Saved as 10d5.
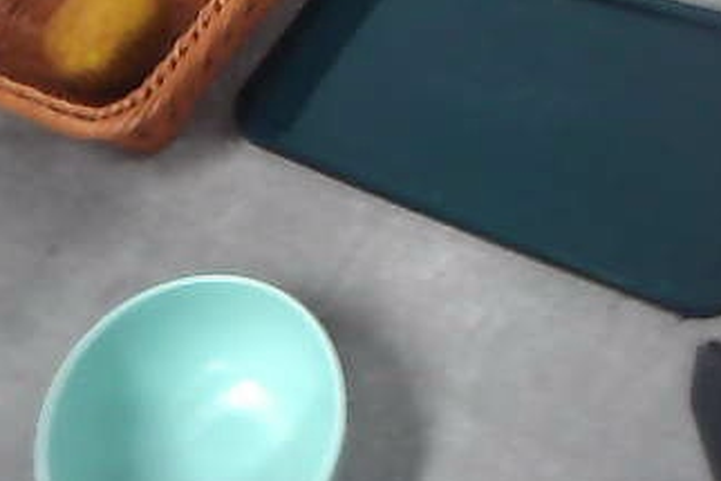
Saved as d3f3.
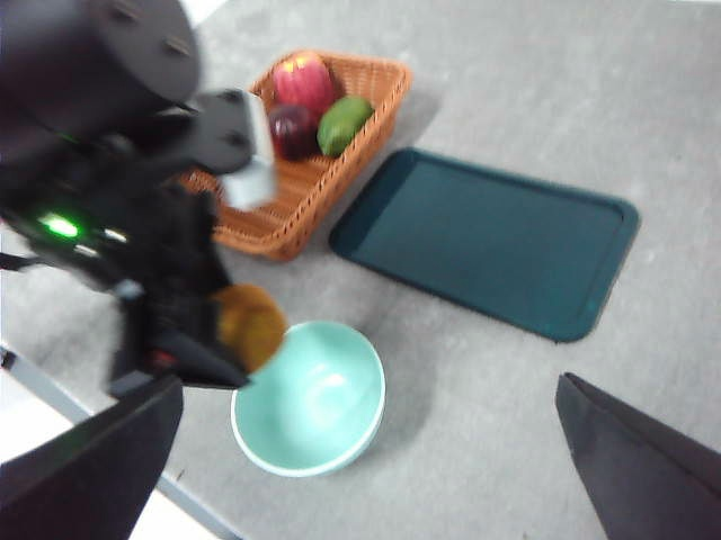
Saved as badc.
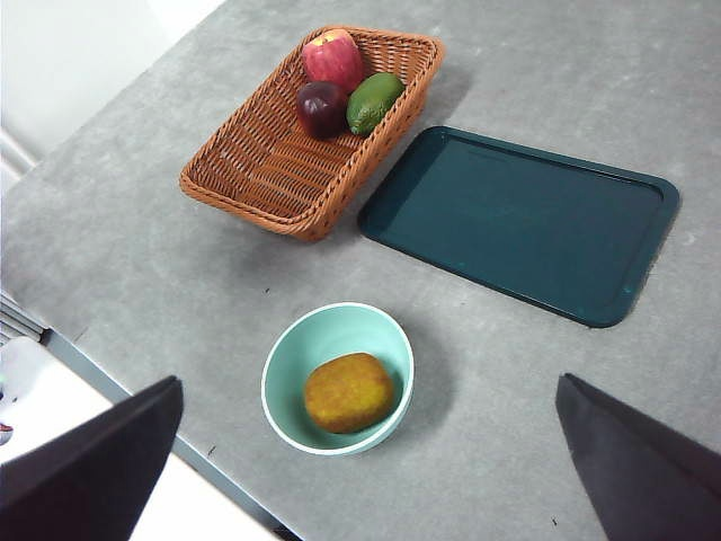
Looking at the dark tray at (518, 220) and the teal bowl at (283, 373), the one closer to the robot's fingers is the teal bowl.
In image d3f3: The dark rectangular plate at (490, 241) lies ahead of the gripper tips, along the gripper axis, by 357 mm.
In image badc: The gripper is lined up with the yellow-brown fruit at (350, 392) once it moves 15 mm to the left and 154 mm down.
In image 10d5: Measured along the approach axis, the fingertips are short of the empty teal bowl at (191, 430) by 251 mm.
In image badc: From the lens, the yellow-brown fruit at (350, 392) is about 383 mm away.
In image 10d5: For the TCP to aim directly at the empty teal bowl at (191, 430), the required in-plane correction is 55 mm to the left and 201 mm down.
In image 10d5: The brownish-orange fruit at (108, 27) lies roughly 402 mm from the fingertips.
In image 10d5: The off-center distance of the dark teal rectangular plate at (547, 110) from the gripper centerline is 110 mm to the right.
